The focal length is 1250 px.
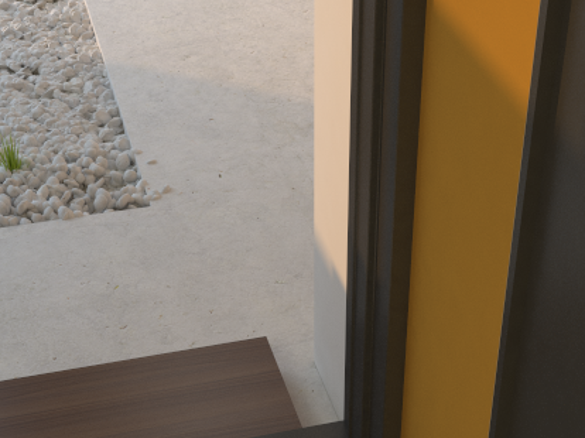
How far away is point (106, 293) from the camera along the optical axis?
3181 millimetres

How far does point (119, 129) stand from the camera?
13.1ft

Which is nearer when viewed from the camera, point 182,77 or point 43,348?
point 43,348

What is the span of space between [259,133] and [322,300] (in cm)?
121

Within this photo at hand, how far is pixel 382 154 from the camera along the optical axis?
2021 mm

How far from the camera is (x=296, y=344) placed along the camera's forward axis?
300 centimetres

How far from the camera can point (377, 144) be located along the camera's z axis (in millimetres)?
2027

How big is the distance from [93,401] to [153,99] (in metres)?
1.58

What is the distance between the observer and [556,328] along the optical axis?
1.57 metres

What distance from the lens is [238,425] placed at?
2607mm

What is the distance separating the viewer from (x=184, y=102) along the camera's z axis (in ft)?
13.3

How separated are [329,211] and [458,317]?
0.74 metres

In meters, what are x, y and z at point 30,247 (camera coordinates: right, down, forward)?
(-0.70, 0.08, 3.35)

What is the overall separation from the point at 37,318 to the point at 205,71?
139 cm

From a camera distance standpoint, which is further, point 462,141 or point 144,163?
point 144,163

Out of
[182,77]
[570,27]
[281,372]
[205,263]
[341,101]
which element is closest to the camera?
[570,27]

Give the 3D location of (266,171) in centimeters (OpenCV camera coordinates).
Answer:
(-8, -14, 368)

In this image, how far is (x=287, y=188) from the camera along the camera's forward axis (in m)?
3.60

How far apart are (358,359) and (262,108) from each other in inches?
70.8

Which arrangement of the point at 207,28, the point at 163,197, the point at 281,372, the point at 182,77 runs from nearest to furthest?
the point at 281,372, the point at 163,197, the point at 182,77, the point at 207,28

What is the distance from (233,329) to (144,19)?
185 centimetres

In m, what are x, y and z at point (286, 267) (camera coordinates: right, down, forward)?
(-0.02, 0.13, 3.27)

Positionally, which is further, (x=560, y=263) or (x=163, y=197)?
(x=163, y=197)
